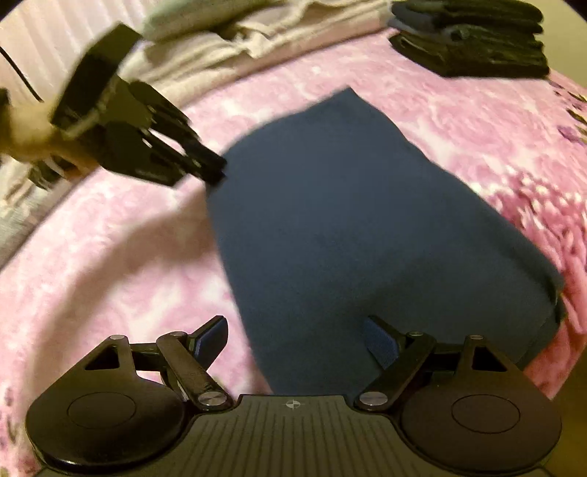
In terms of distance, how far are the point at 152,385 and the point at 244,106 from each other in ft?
1.53

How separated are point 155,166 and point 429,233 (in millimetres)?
206

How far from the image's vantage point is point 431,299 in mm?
157

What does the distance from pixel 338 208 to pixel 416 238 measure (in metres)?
0.07

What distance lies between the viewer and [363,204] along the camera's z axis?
21.1 centimetres

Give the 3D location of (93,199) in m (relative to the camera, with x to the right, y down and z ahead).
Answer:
(-0.356, -0.107, 0.399)

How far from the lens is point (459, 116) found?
0.898 ft

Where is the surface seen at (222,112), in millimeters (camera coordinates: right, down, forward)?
(-118, -260, 428)

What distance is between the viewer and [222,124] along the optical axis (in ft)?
1.31

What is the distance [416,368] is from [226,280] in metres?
0.17

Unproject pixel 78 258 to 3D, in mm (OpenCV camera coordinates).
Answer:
(-309, 0, 316)

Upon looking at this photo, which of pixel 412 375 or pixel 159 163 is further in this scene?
pixel 159 163

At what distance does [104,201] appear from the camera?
0.38 metres

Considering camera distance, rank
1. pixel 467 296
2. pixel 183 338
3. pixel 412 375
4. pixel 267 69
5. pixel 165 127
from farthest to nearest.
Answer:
pixel 267 69 → pixel 165 127 → pixel 467 296 → pixel 183 338 → pixel 412 375

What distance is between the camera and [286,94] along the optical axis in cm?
40.4

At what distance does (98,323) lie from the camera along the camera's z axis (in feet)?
0.78

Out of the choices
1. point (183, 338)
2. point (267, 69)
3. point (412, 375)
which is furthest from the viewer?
point (267, 69)

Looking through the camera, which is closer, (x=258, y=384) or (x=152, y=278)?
(x=258, y=384)

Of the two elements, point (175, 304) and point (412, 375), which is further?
point (175, 304)

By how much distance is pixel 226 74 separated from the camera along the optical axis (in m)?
0.48

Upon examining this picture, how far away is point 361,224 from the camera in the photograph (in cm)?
20.1

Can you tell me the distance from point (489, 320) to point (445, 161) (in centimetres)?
17.2

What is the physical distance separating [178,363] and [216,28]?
2.350 feet
